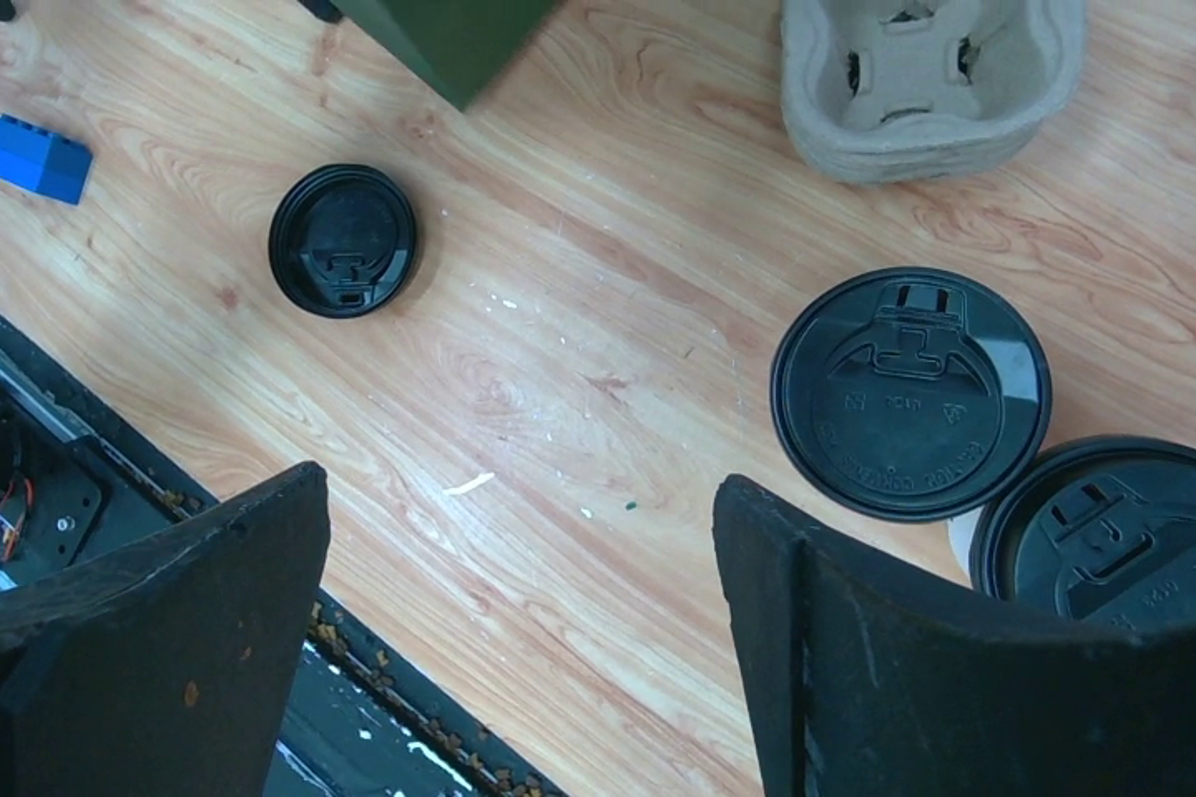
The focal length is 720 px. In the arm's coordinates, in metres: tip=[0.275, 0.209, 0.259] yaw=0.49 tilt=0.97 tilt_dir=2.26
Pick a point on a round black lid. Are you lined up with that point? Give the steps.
Round black lid: pixel (1115, 543)
Spot straight below the gripper: (666, 455)
Error right in the picture ≈ 0.154 m
Error up in the picture ≈ -0.024 m
Picture right, in the arm's axes = (cos(yaw), sin(yaw)) = (cos(0.49), sin(0.49)) = (0.882, 0.471)
Picture up, in the arm's axes = (-sin(yaw), cos(yaw)) = (-0.471, 0.882)
Move = error right × picture right + error up × picture up = 0.154 × (0.882, 0.471) + (-0.024) × (-0.471, 0.882) = (0.147, 0.051) m
Goal = tip + move = (0.275, 0.209) + (0.147, 0.051) = (0.422, 0.260) m
Distance to move = √(0.147² + 0.051²) = 0.156 m
Lined up (within 0.02 m)? 0.156 ≥ 0.02, so no
